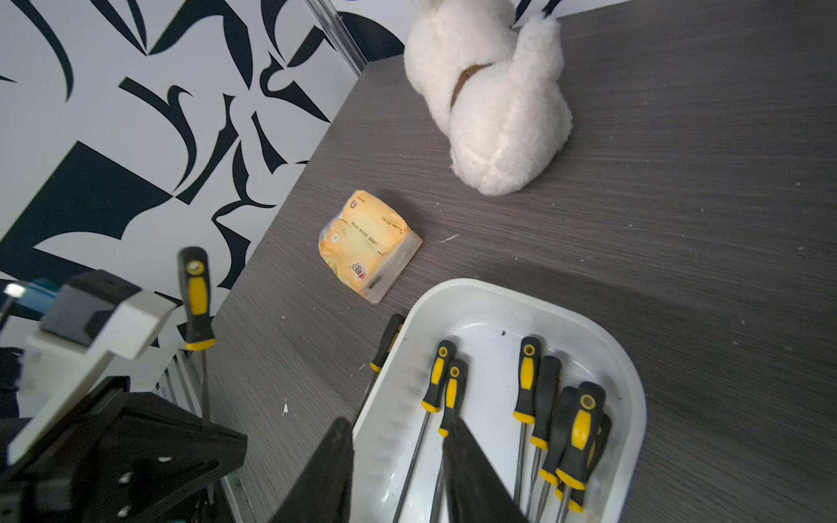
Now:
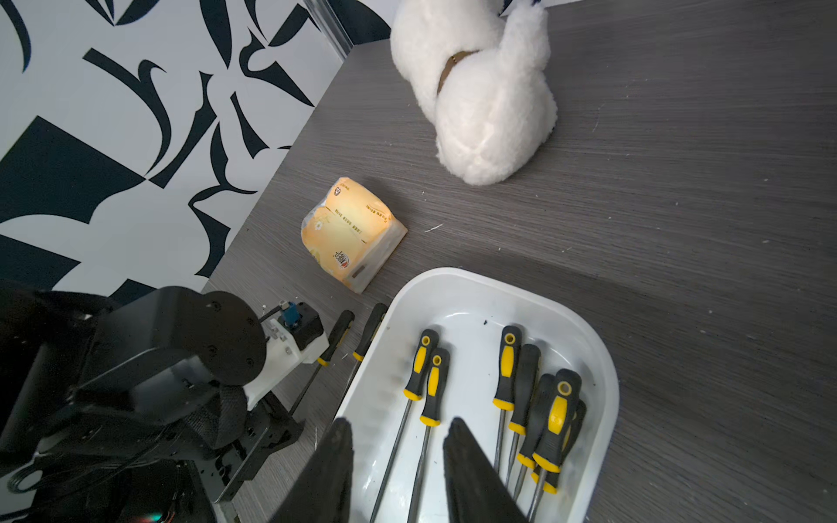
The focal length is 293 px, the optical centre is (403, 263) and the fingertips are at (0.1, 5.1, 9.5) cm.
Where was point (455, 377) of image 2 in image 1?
[473, 389]
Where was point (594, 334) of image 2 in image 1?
[618, 346]
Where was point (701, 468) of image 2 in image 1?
[739, 489]
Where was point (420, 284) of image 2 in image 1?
[436, 295]
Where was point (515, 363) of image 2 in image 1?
[535, 375]
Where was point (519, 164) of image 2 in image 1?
[535, 173]
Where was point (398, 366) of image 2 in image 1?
[416, 378]
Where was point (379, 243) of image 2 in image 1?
[395, 254]
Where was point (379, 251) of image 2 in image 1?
[395, 262]
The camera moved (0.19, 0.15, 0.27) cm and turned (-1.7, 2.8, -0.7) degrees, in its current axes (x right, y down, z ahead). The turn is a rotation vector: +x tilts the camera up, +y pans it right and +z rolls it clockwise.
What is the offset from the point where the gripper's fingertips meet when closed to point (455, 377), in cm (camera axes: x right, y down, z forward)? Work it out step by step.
Match in image 1: (473, 389)
Lens distortion: small
Without the rotation = (473, 389) rotated by (1.7, -2.8, 0.7) degrees = (456, 378)
Disparity in x = 456 - 455 = 1 px, too small to triangulate
Estimated depth ≈ 26.3 cm
Right of the camera ≈ 4.7 cm
Down from the camera ≈ 9.6 cm
Offset = (right, down, depth) - fingertips = (4.7, 9.6, 26.3) - (0.1, 5.1, 9.5) = (4.6, 4.5, 16.8) cm
If I closed now, would that point be between the fingertips? no
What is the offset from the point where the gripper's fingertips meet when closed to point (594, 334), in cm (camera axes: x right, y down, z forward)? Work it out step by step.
Match in image 1: (618, 346)
Lens distortion: small
Without the rotation = (618, 346) rotated by (1.7, -2.8, 0.7) degrees = (594, 337)
Disparity in y = 337 - 334 = 3 px, too small to triangulate
Estimated depth ≈ 17.2 cm
Right of the camera ≈ 11.3 cm
Down from the camera ≈ 3.9 cm
Offset = (right, down, depth) - fingertips = (11.3, 3.9, 17.2) - (0.1, 5.1, 9.5) = (11.2, -1.2, 7.7) cm
If I closed now, would that point be between the fingertips? no
